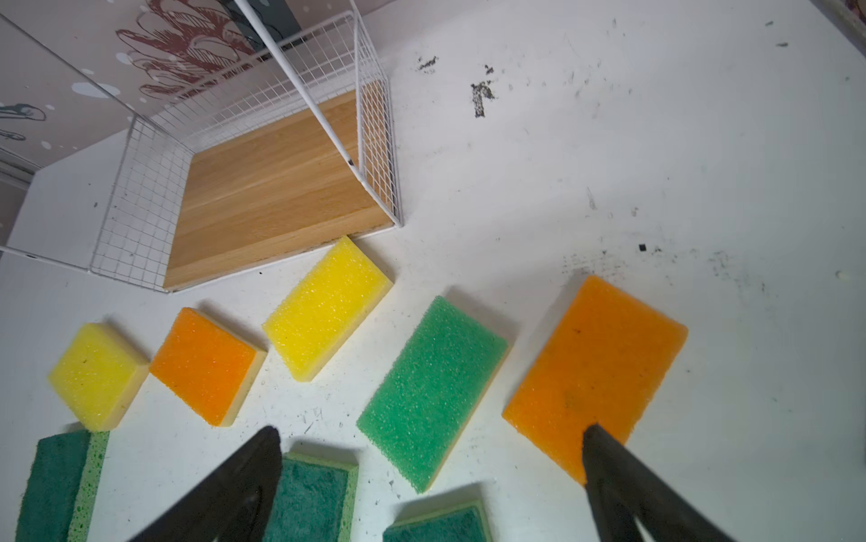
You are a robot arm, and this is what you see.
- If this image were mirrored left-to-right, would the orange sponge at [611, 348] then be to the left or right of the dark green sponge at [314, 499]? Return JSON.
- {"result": "left"}
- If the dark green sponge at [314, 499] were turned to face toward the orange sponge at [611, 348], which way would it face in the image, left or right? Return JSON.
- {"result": "right"}
